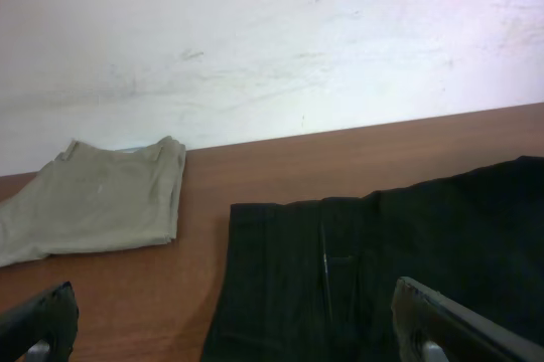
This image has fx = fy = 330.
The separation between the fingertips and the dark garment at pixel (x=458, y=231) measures 343 mm.
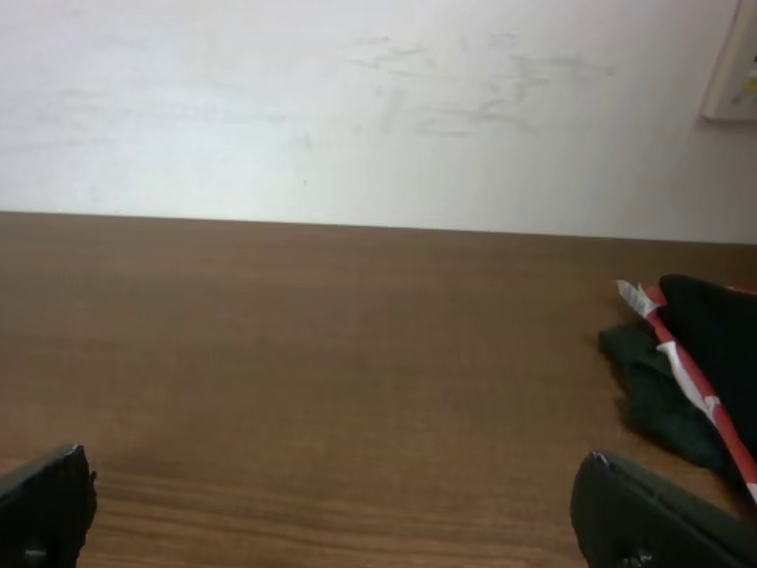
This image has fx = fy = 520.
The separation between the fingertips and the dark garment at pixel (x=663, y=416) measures 332 mm.
